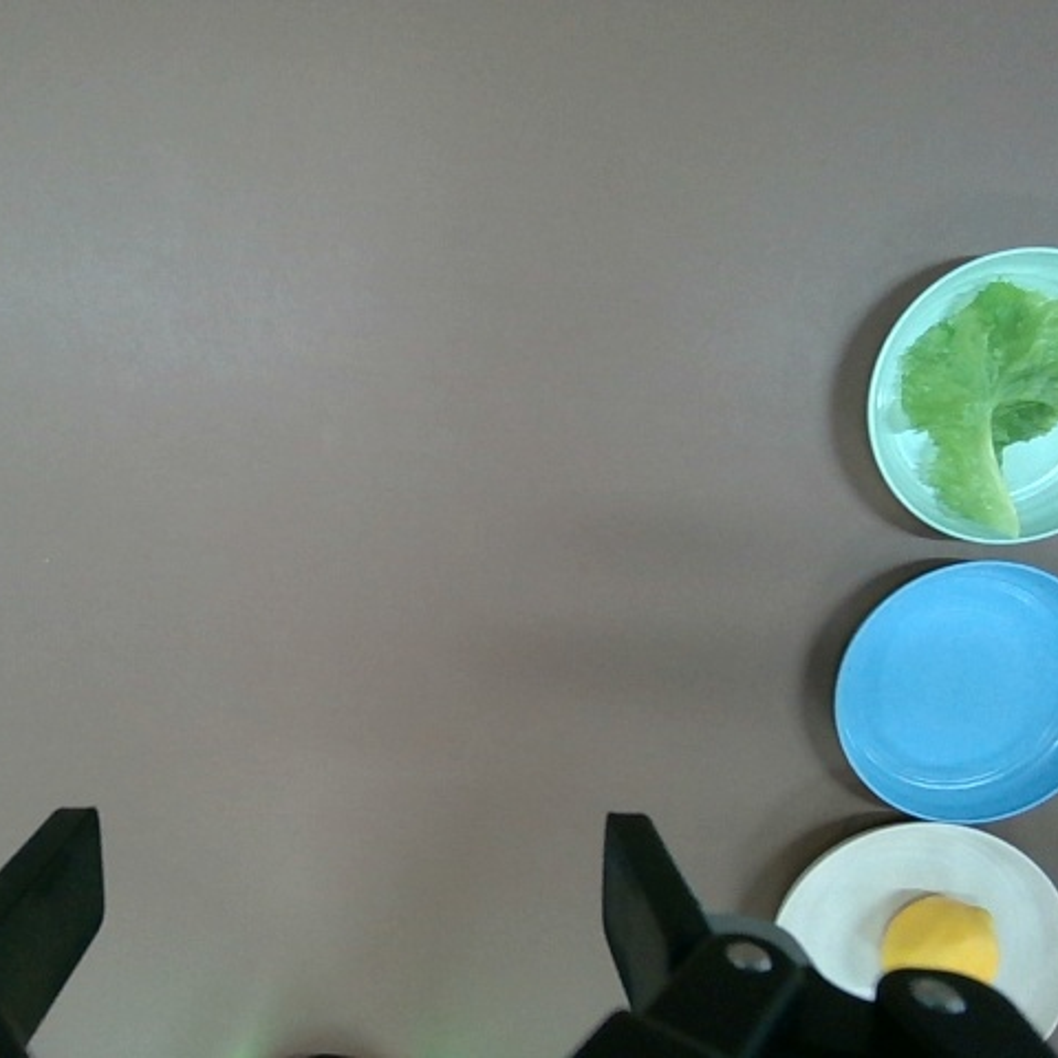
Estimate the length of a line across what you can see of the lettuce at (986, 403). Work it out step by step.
Actual size ≈ 14.3 cm
Opposite edges: (935, 487), (1052, 298)
Size in the image = √((1052 − 935)² + (487 − 298)²) = 222 px
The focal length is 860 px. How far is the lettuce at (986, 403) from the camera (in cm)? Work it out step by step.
Depth = focal length × actual size ÷ size in the image = 860 × 14.3 ÷ 222 = 55.4 cm
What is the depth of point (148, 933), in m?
0.690
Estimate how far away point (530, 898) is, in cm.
67.3
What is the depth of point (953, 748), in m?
0.634
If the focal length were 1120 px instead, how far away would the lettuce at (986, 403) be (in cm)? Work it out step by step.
Depth = focal length × actual size ÷ size in the image = 1120 × 14.3 ÷ 222 = 72.1 cm
